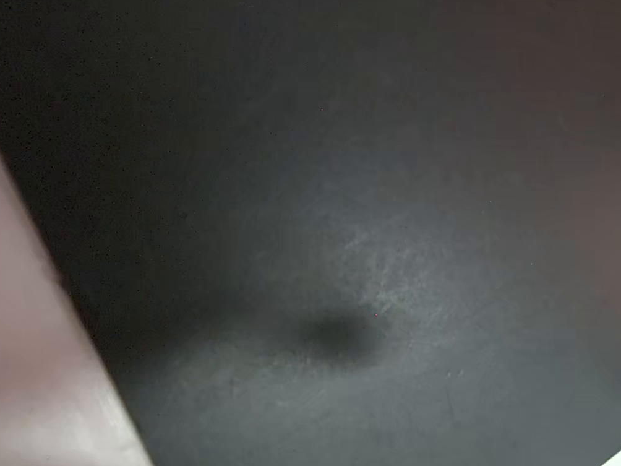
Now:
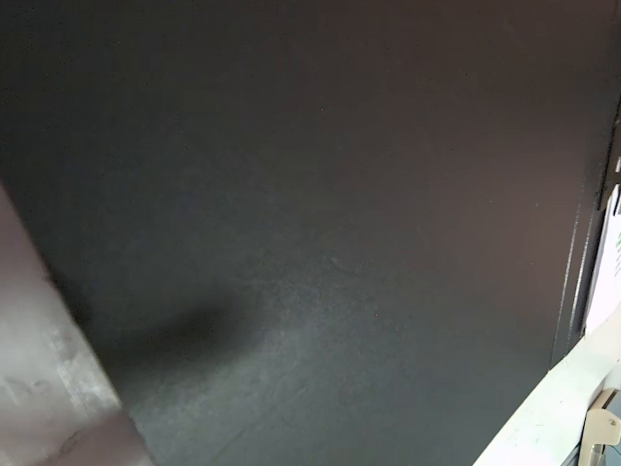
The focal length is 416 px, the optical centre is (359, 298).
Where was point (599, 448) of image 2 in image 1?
out of view
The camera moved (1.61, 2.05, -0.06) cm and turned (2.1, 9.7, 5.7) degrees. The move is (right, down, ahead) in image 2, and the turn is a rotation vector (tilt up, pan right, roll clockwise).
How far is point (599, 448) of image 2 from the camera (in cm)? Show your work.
Match in image 1: out of view, so can't triangulate
Depth by eye: about 46.5 cm
